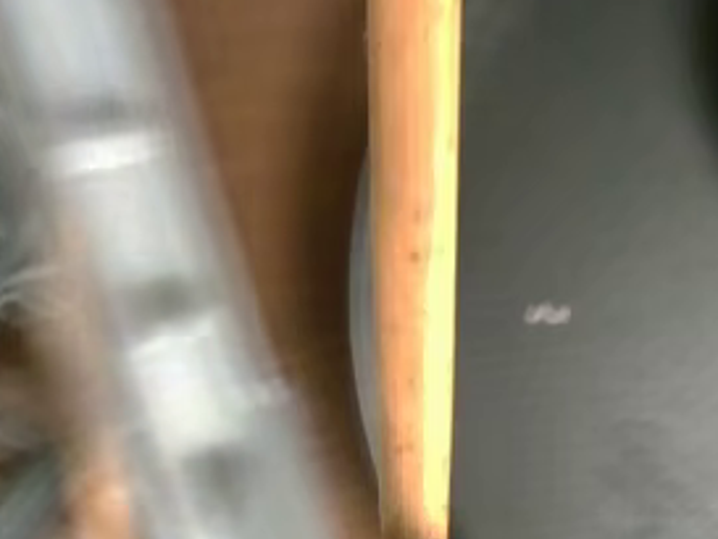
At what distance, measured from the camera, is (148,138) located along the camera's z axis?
9.11 inches

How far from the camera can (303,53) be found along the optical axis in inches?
9.20

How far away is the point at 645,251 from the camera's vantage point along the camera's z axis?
9.49 inches

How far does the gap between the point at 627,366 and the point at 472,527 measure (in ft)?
0.22

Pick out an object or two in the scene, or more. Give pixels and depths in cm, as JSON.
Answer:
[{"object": "round black tray", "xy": [687, 487], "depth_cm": 25.5}]

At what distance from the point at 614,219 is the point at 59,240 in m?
0.15

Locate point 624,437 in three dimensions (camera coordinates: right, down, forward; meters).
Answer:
(0.081, 0.051, 0.252)

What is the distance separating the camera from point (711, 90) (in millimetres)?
233

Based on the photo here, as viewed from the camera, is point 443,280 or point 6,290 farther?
point 6,290

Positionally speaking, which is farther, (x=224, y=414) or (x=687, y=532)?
(x=687, y=532)

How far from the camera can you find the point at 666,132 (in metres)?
0.23

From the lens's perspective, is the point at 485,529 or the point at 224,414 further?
the point at 485,529

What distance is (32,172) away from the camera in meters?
0.23

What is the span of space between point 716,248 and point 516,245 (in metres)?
0.06

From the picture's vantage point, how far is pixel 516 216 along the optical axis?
23.9 centimetres

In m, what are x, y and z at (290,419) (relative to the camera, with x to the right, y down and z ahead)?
(-0.020, 0.044, 0.251)

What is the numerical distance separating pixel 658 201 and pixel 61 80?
0.16 m

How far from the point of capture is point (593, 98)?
0.765 ft
